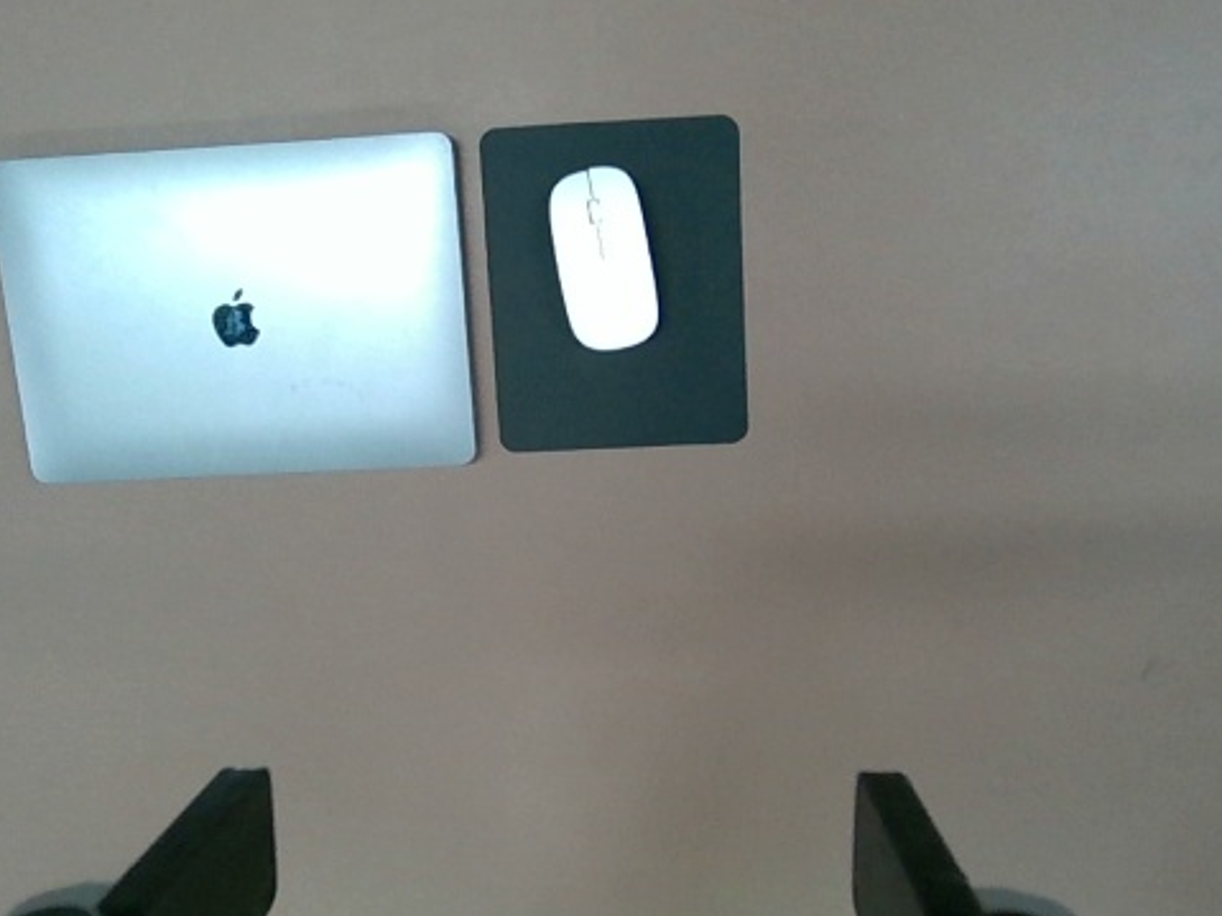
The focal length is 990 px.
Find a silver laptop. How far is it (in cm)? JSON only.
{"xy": [228, 310], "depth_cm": 63.9}
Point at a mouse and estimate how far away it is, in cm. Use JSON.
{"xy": [598, 223], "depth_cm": 61.1}
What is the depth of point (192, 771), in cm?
70.2
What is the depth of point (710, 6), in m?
0.607
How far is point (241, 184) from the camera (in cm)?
62.6
